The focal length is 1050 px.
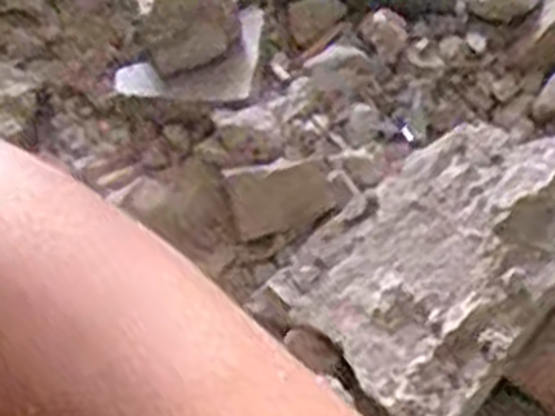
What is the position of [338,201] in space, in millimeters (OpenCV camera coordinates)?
(40, -5, 687)

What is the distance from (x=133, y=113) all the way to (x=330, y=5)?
0.580 ft

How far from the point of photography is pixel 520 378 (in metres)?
0.607

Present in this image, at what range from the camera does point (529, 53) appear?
75.2 centimetres

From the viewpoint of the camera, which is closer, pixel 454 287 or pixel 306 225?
pixel 454 287

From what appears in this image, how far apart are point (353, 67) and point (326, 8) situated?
2.92 inches

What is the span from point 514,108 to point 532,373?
0.693 ft

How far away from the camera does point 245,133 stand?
2.366 ft

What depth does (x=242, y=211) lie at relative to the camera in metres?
0.708

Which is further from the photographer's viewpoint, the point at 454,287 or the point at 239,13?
the point at 239,13

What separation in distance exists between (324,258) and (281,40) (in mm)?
202

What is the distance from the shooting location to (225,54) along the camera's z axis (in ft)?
2.511

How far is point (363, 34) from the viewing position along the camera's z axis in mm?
778

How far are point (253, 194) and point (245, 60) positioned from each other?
112 millimetres

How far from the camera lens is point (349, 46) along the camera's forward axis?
2.543 feet

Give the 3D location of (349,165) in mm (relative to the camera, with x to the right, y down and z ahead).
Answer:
(49, -29, 717)

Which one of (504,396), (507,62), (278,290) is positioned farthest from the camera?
(507,62)

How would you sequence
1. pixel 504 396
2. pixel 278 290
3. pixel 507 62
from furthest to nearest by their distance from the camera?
pixel 507 62 > pixel 278 290 > pixel 504 396

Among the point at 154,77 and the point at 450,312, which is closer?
the point at 450,312

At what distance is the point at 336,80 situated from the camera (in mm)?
764

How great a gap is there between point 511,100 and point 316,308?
218 mm

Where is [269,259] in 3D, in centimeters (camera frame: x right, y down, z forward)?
(-0.5, 3.4, 69.9)

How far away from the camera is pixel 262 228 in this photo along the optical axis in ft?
2.308
